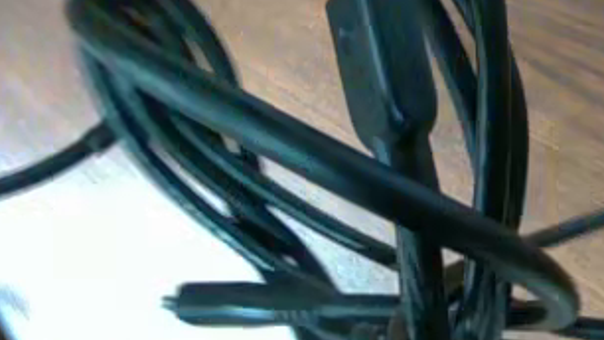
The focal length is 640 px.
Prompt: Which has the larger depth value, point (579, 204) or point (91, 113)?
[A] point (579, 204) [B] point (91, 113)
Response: B

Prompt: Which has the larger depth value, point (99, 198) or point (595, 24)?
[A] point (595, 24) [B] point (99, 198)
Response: B

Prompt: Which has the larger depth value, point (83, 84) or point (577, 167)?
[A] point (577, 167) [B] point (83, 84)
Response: B

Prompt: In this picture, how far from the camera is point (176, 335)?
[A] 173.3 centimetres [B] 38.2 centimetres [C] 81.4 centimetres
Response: B

